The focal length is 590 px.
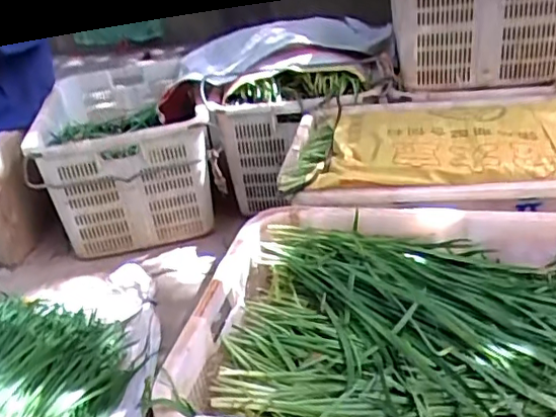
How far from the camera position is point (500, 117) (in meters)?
1.221

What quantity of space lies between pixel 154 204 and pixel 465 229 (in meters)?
0.840

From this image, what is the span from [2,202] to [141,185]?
0.360 m

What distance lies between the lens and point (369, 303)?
812 mm

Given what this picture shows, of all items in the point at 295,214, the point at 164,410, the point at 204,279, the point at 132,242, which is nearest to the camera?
the point at 164,410

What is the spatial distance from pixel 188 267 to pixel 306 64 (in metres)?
0.584

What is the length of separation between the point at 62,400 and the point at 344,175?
0.641m

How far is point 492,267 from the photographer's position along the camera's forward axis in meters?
0.925

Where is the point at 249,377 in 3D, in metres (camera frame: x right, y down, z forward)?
(-0.033, 0.195, 0.678)

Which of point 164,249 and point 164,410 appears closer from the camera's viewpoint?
point 164,410

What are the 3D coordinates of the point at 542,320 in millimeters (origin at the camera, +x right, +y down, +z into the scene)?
(363, 154, 806)

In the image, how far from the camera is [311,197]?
3.408 ft

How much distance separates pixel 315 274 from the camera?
2.822 ft

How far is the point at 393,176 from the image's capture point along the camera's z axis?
40.55 inches

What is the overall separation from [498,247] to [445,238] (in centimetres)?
8.3

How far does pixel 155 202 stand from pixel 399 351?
910mm

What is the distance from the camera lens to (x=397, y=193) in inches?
40.66

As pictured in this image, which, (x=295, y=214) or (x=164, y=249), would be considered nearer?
(x=295, y=214)

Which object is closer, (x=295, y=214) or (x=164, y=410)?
(x=164, y=410)

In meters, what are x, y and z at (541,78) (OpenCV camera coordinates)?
(0.705, -0.349, 1.573)

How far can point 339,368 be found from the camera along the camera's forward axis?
0.722 m

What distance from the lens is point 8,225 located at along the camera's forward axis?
151.8 centimetres

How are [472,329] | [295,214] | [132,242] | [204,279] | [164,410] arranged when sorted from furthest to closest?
[132,242] > [204,279] > [295,214] > [472,329] > [164,410]
